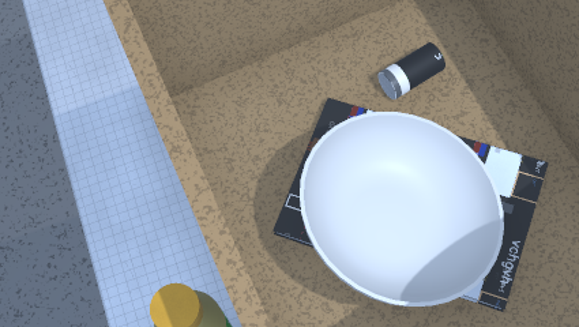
Report the point-to-point distance between the bowl @ (401, 209) and the battery @ (412, 71). Report lengths in cm.
11.9cm
what depth is the battery @ (412, 71) at
Report lengths in cm.
62.7cm
how far between the point at (433, 37) and the point at (403, 32)
Report lengths in cm.
2.6cm
Depth reading at the bowl @ (401, 209)? Report lengths in cm.
58.3cm
Guess how far the point at (311, 143) is from the lens. Report lengths in cm.
62.3cm
